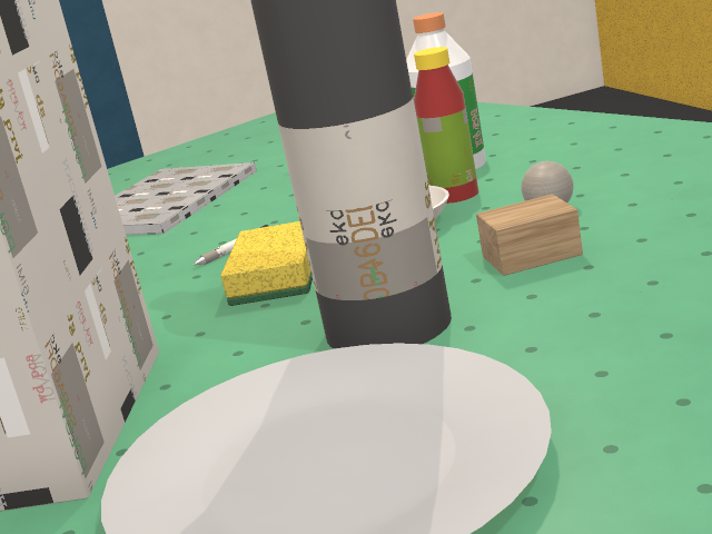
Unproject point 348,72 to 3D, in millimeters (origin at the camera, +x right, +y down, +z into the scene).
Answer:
(-4, -115, 629)

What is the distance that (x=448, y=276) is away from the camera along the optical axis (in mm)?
798

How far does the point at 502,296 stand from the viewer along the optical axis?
29.29 inches

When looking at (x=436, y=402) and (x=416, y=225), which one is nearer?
(x=436, y=402)

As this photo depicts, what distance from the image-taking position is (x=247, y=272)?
81.5 centimetres

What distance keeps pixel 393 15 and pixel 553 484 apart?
296 mm

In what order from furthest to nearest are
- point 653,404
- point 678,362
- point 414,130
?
point 414,130 → point 678,362 → point 653,404

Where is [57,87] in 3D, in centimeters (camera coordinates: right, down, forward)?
(-18.3, -11.0, 65.1)

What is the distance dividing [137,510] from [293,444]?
9.6 centimetres

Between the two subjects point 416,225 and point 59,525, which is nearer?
point 59,525

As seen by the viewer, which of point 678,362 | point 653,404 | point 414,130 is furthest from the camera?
point 414,130

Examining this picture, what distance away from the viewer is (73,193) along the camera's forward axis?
649 millimetres

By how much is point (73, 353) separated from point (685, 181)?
0.536 m

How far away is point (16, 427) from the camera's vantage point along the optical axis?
1.900ft

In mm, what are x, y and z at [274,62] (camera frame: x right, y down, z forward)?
(-50, -124, 644)

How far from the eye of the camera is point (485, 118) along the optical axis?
1.225m

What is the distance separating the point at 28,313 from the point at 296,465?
16.3 centimetres

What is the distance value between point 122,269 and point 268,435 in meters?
0.177

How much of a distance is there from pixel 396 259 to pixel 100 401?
0.660 ft

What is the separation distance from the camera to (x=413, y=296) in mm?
685

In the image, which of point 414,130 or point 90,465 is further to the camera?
point 414,130

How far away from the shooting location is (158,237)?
103.5 cm

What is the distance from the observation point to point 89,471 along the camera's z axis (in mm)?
601
